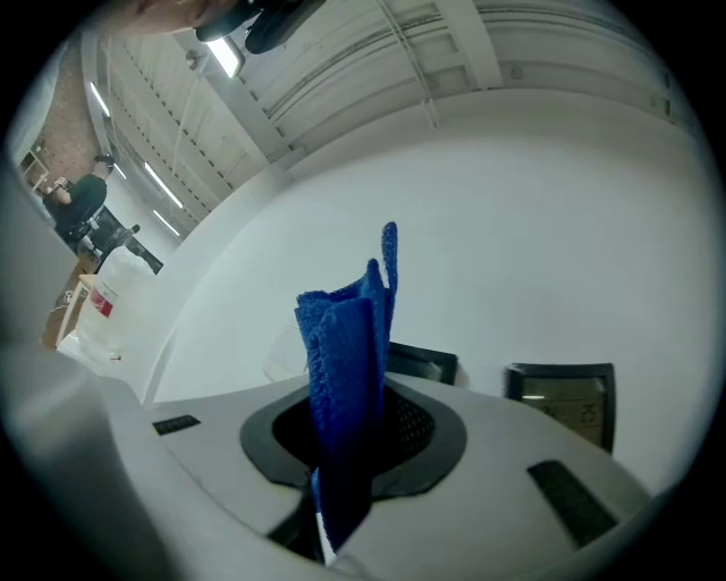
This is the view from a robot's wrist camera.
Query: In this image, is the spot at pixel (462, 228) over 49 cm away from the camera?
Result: no
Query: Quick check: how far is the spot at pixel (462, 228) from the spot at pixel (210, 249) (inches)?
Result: 60 in or so.
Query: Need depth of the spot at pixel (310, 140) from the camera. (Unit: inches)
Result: It's 58 in away.
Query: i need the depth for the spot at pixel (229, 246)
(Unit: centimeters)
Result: I'd say 99 cm.
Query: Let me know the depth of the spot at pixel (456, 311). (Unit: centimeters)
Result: The camera is 14 cm from the spot at pixel (456, 311).
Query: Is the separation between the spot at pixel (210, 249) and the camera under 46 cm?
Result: no
